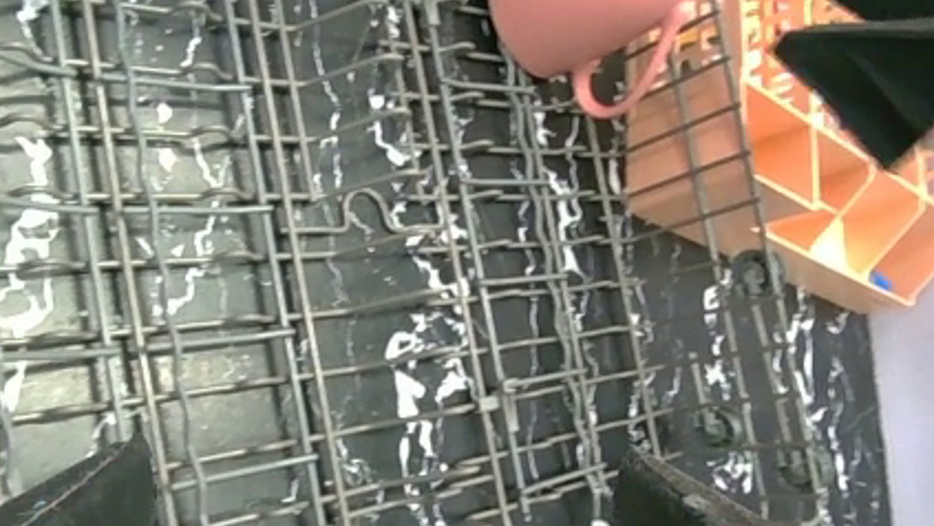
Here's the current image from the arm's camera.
[request] Would a 4 inches forward shift leave the gripper's fingertips beyond the dish rack located at (x=246, y=208)?
[reply] No.
[request] Which sideways move, left or right, lines the gripper up with the dish rack located at (x=246, y=208)?
[reply] Left.
